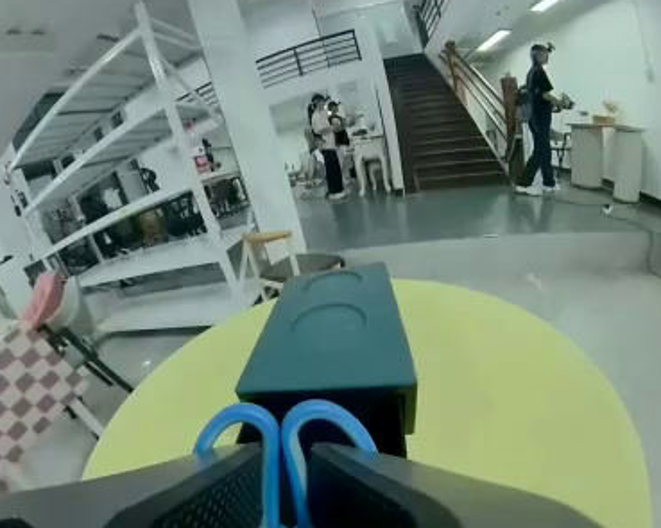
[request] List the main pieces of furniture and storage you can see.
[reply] Yellow table, white shelving, wooden stool, checkered chair, white tables in the background
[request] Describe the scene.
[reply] A gripper with blue looped fingertips faces a dark green box-like object on a yellow table. Behind it is a large white room with metal shelving on the left and a dark staircase at the back. A few people are standing in the background, near tables.
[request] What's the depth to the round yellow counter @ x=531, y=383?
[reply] Estimated at 0.24 metres.
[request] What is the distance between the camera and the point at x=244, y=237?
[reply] I'd say 1.27 metres.
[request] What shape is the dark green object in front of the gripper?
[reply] It is a rectangular block with rounded markings on its top.
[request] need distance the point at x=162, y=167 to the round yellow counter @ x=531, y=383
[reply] approx 8.05 metres
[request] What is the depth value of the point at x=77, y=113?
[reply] Estimated at 1.33 metres.
